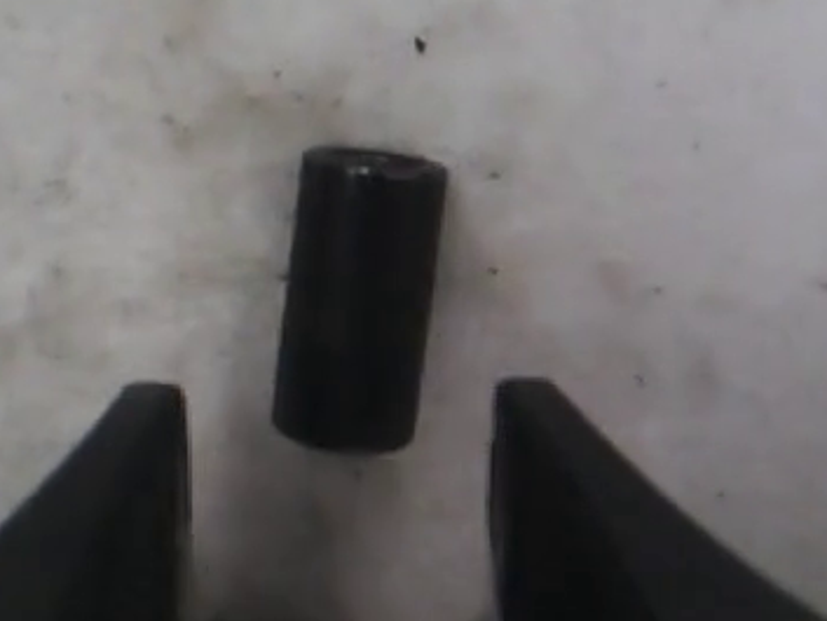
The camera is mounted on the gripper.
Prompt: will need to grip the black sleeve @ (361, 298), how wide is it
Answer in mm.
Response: roughly 17 mm

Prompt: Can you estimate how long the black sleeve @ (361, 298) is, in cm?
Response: roughly 3.5 cm

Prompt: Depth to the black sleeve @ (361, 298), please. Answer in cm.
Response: roughly 13.2 cm

